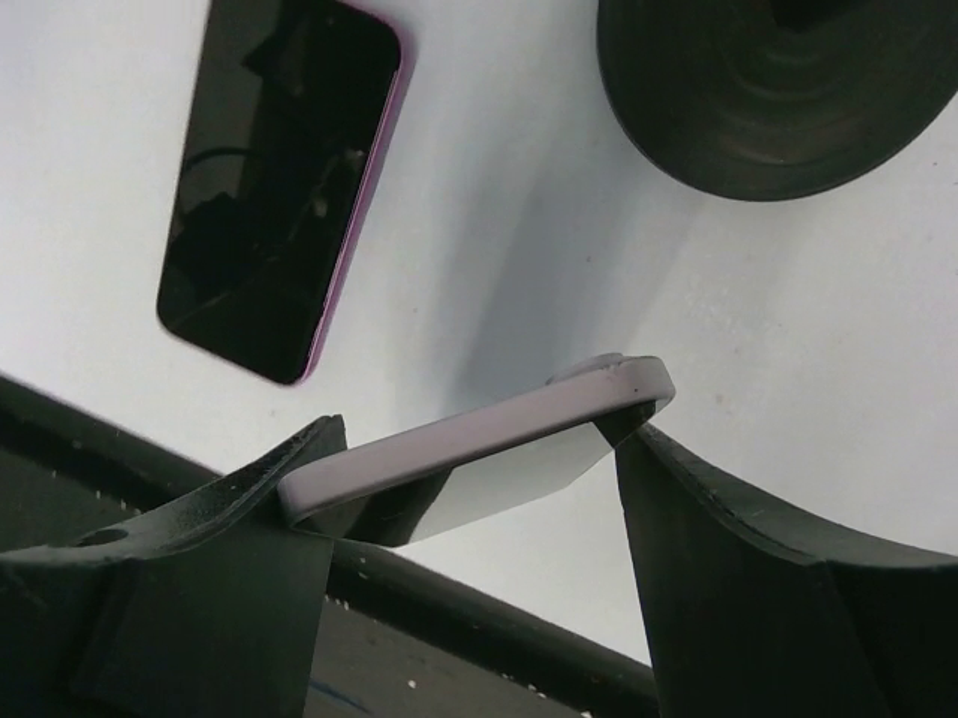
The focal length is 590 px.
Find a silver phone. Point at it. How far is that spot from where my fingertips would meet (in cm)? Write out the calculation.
Where the fingertips would meet: at (480, 429), depth ≈ 14.9 cm
Silver phone: at (443, 474), depth ≈ 9.8 cm
Ahead = object depth − fingertip depth = 9.8 − 14.9 = -5.1 cm
Right of the fingertips ≈ -0.6 cm
Down from the fingertips ≈ 0.2 cm
Distance = √(ahead² + right² + down²) = √((-5.1)² + (-0.6)² + 0.2²) = 5.1 cm
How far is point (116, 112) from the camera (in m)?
0.22
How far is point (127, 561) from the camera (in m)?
0.06
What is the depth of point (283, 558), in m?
0.10
